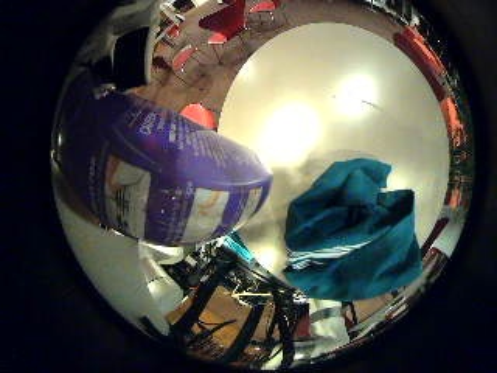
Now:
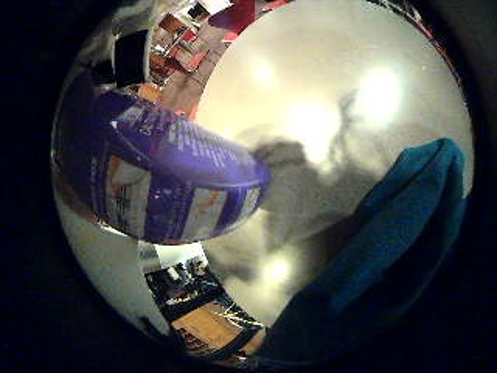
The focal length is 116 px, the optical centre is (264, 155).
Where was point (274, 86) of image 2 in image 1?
[275, 126]
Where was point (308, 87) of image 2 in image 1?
[293, 130]
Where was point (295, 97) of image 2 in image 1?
[286, 135]
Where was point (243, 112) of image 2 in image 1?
[258, 139]
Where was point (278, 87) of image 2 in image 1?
[277, 127]
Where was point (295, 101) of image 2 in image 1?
[286, 137]
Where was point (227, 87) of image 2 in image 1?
[244, 119]
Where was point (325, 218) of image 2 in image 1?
[299, 190]
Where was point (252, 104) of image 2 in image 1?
[263, 136]
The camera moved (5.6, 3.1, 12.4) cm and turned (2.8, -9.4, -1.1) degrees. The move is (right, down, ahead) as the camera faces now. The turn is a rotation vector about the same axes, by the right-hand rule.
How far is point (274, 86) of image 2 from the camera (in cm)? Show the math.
In image 1: (275, 126)
Lens distortion: too large to triangulate
Estimated depth ≈ 12.6 cm
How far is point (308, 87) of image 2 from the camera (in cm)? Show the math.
In image 1: (293, 130)
Lens distortion: too large to triangulate
Estimated depth ≈ 10.9 cm
